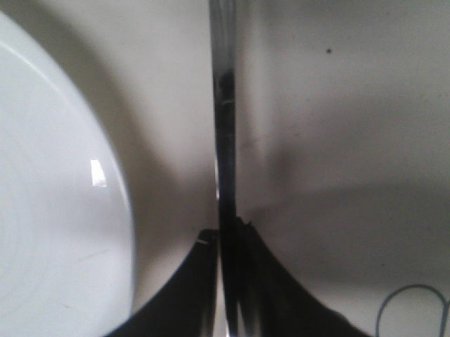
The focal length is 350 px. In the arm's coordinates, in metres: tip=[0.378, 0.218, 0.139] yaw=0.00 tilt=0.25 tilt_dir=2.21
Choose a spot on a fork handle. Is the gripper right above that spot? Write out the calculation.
Fork handle: at (223, 105)
Spot straight below the gripper: (232, 252)
Error right in the image ~ -0.003 m
Error up in the image ~ 0.049 m
Image right, in the arm's axes = (cos(yaw), sin(yaw)) = (cos(0.00), sin(0.00)) = (1.000, 0.000)
Image up, in the arm's axes = (-sin(yaw), cos(yaw)) = (0.000, 1.000)
Move = error right * image right + error up * image up = -0.003 * (1.000, 0.000) + 0.049 * (0.000, 1.000) = (-0.003, 0.049) m
New position = tip + move = (0.378, 0.218) + (-0.003, 0.049) = (0.375, 0.267) m
Distance to move = sqrt((-0.003)**2 + 0.049**2) = 0.049 m
Lined up (within 0.02 m)? 0.049 >= 0.02, so no
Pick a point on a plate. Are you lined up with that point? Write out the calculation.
Plate: at (49, 211)
Spot straight below the gripper: (232, 252)
Error right in the image ~ -0.072 m
Error up in the image ~ 0.010 m
Image right, in the arm's axes = (cos(yaw), sin(yaw)) = (cos(0.00), sin(0.00)) = (1.000, 0.000)
Image up, in the arm's axes = (-sin(yaw), cos(yaw)) = (0.000, 1.000)
Move = error right * image right + error up * image up = -0.072 * (1.000, 0.000) + 0.010 * (0.000, 1.000) = (-0.072, 0.010) m
New position = tip + move = (0.378, 0.218) + (-0.072, 0.010) = (0.306, 0.228) m
Distance to move = sqrt((-0.072)**2 + 0.010**2) = 0.073 m
Lined up (within 0.02 m)? 0.073 >= 0.02, so no
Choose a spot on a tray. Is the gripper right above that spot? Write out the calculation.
Tray: at (56, 189)
Spot straight below the gripper: (232, 252)
Error right in the image ~ -0.068 m
Error up in the image ~ 0.019 m
Image right, in the arm's axes = (cos(yaw), sin(yaw)) = (cos(0.00), sin(0.00)) = (1.000, 0.000)
Image up, in the arm's axes = (-sin(yaw), cos(yaw)) = (0.000, 1.000)
Move = error right * image right + error up * image up = -0.068 * (1.000, 0.000) + 0.019 * (0.000, 1.000) = (-0.068, 0.019) m
New position = tip + move = (0.378, 0.218) + (-0.068, 0.019) = (0.310, 0.237) m
Distance to move = sqrt((-0.068)**2 + 0.019**2) = 0.071 m
Lined up (within 0.02 m)? 0.071 >= 0.02, so no
